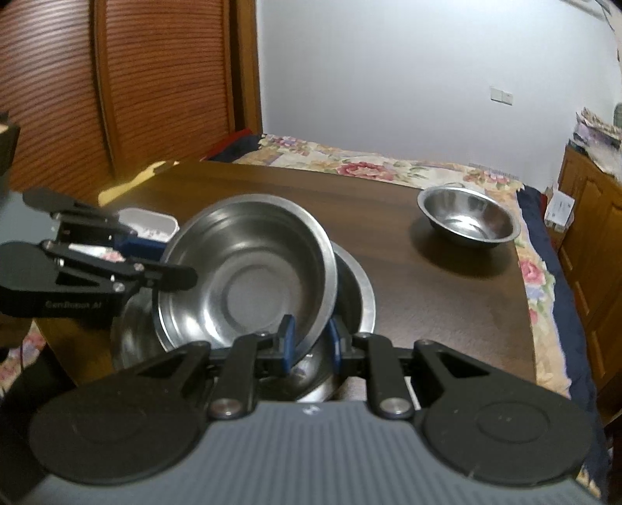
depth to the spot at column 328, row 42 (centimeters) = 178.3
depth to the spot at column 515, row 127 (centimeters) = 153.7
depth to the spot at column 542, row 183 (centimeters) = 162.5
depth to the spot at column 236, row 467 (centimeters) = 3.8
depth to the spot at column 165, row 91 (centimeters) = 92.5
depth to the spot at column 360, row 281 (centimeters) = 17.8
